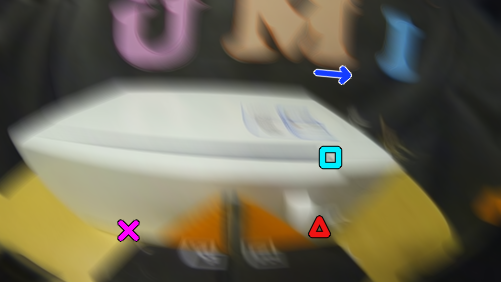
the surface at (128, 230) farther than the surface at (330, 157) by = 5.7 cm
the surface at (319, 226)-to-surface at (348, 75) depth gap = 31.4 cm
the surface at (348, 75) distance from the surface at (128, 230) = 65.9 cm
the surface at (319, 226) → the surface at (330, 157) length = 10.6 cm
